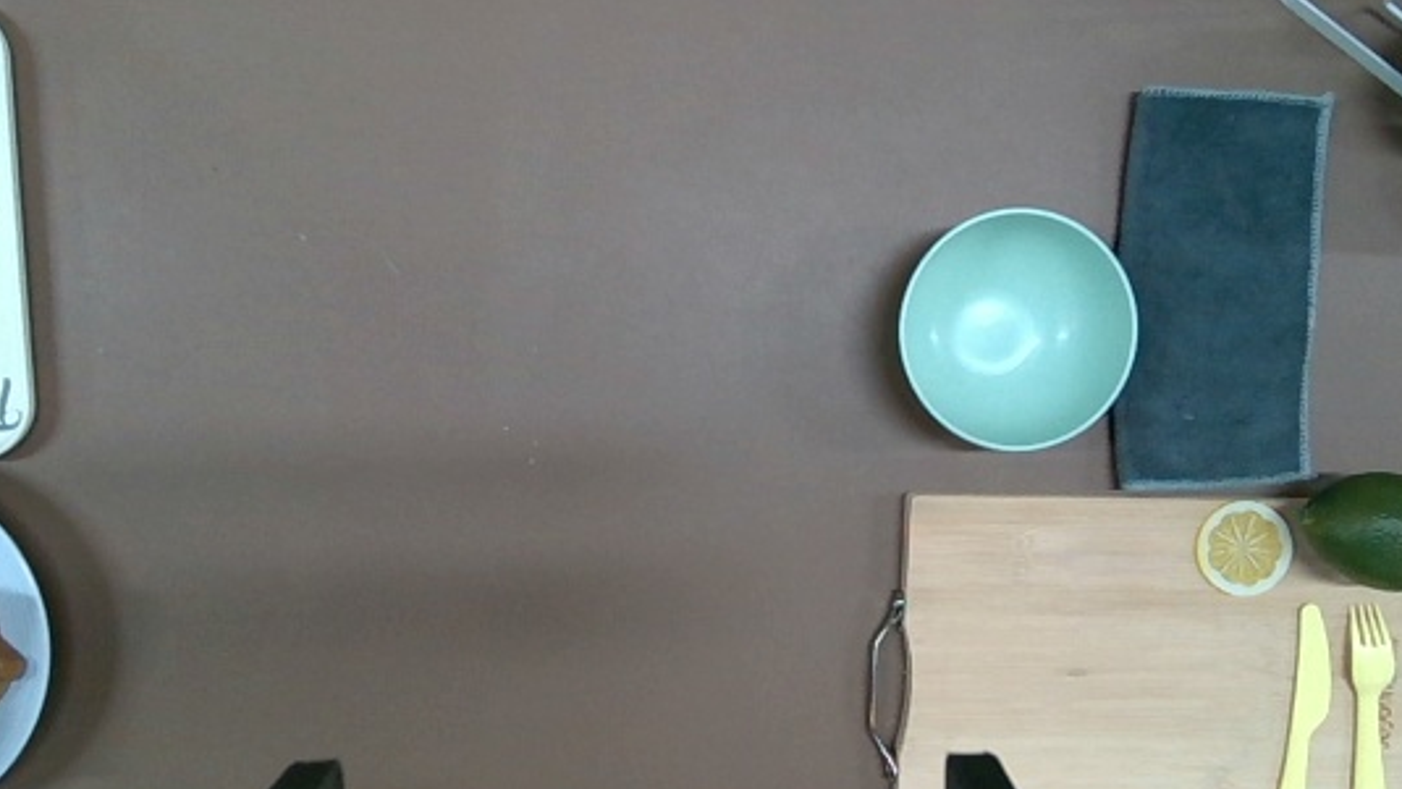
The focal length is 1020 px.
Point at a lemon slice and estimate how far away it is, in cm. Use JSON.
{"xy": [1243, 549], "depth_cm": 60.8}
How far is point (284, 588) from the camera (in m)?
0.603
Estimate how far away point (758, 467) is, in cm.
60.9
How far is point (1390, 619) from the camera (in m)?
0.616
